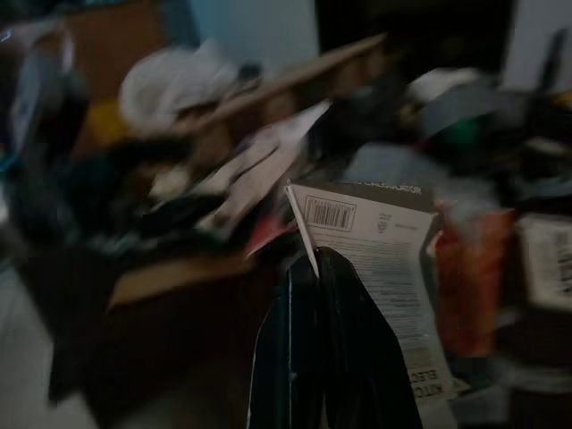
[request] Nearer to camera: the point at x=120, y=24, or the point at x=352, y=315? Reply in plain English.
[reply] The point at x=352, y=315 is nearer.
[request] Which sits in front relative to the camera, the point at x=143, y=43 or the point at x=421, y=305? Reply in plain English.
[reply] The nearer one is the point at x=421, y=305.
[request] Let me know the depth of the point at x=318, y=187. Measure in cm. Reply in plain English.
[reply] Close to 12.5cm.
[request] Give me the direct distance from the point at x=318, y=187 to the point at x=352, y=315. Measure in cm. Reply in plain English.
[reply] About 6.0cm apart.
